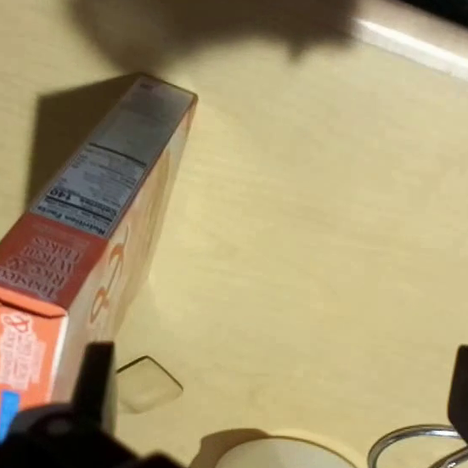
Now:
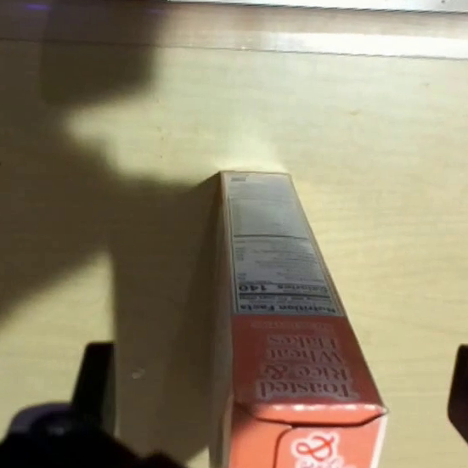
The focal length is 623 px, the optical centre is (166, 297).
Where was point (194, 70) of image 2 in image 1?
out of view
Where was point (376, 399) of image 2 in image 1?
[66, 305]
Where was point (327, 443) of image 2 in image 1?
[24, 322]
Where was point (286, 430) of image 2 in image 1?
out of view
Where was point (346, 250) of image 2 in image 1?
[232, 176]
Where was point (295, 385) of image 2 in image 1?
[20, 277]
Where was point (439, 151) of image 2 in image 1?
[328, 117]
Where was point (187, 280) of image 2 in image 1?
hidden
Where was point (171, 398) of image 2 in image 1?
hidden
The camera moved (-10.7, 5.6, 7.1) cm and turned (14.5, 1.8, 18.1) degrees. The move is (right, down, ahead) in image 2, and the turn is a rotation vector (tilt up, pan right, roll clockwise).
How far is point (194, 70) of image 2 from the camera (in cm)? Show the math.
Same point in image 1: out of view, so can't triangulate
Depth by eye ≈ 40.9 cm
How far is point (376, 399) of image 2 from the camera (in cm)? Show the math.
Same point in image 1: (66, 305)
Lens distortion: small
Corrected for the turn = (66, 305) rotated by (-14.5, -1.8, -18.1) degrees = (75, 501)
Disparity in x = 75 − 376 = -301 px
Pixels from centre = 75 − 166 = -91 px
Depth = (focal length × move right − pixels from centre × move ahead) / disparity = (623 × (-10.7) − (-91) × 7.1) / (-301) = (-6666.1 − (-646.1)) / (-301) = -6020 / (-301) = 20.0 cm
